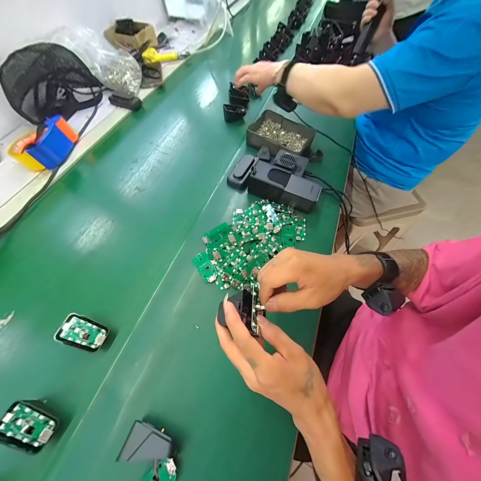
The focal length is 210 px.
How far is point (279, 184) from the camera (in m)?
0.470
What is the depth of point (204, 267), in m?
0.406
